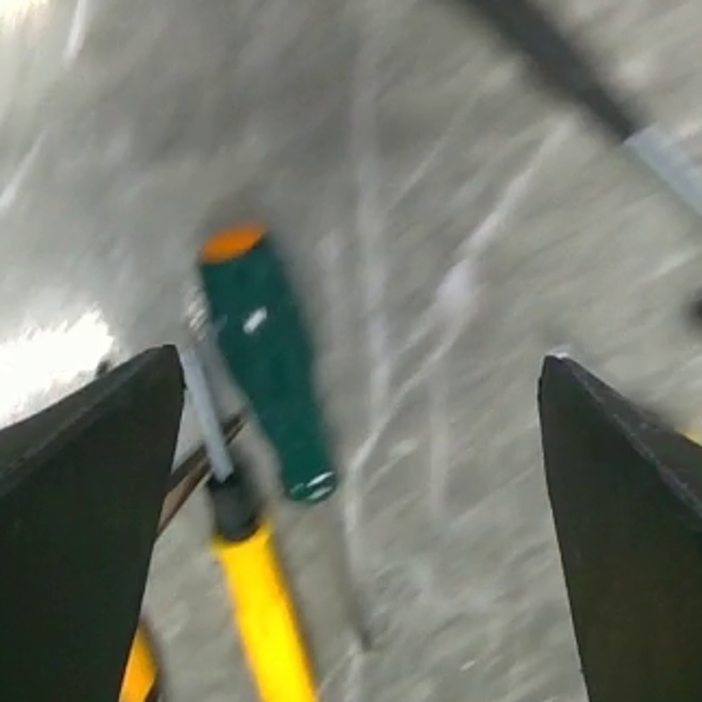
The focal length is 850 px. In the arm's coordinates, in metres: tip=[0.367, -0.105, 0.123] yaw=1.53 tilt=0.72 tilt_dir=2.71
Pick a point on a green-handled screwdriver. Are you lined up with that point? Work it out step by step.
Green-handled screwdriver: at (258, 330)
Spot straight below the gripper: (273, 265)
Gap right in the image ≈ -0.005 m
Gap up in the image ≈ -0.017 m
Image right, in the arm's axes = (cos(yaw), sin(yaw)) = (cos(1.53), sin(1.53)) = (0.041, 0.999)
Image up, in the arm's axes = (-sin(yaw), cos(yaw)) = (-0.999, 0.041)
Move = gap right × image right + gap up × image up = -0.005 × (0.041, 0.999) + (-0.017) × (-0.999, 0.041) = (0.017, -0.006) m
Target = tip + move = (0.367, -0.105) + (0.017, -0.006) = (0.384, -0.111) m
Length of the move = √(0.017² + (-0.006)²) = 0.018 m
Lined up (within 0.02 m)? 0.018 < 0.02, so yes
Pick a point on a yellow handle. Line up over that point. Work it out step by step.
Yellow handle: at (263, 612)
Spot straight below the gripper: (273, 265)
Gap right in the image ≈ -0.005 m
Gap up in the image ≈ -0.111 m
Image right, in the arm's axes = (cos(yaw), sin(yaw)) = (cos(1.53), sin(1.53)) = (0.041, 0.999)
Image up, in the arm's axes = (-sin(yaw), cos(yaw)) = (-0.999, 0.041)
Move = gap right × image right + gap up × image up = -0.005 × (0.041, 0.999) + (-0.111) × (-0.999, 0.041) = (0.111, -0.010) m
Target = tip + move = (0.367, -0.105) + (0.111, -0.010) = (0.478, -0.115) m
Length of the move = √(0.111² + (-0.010)²) = 0.111 m
Lined up already (within 0.02 m)? 0.111 ≥ 0.02, so no
